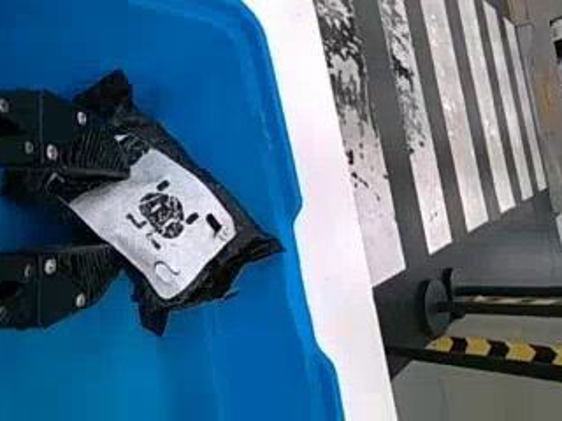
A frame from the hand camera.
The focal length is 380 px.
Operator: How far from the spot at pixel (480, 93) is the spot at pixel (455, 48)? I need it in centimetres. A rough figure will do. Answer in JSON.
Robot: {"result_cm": 58}
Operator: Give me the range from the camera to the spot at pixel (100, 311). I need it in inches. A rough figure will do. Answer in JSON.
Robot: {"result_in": 8}
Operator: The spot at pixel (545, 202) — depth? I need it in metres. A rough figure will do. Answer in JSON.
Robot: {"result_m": 5.20}
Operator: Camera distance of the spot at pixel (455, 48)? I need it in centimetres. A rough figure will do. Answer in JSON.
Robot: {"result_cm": 335}
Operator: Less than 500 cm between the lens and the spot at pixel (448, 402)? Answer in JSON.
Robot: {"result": true}
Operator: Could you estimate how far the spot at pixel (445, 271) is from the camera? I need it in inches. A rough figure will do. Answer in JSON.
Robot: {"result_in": 99}
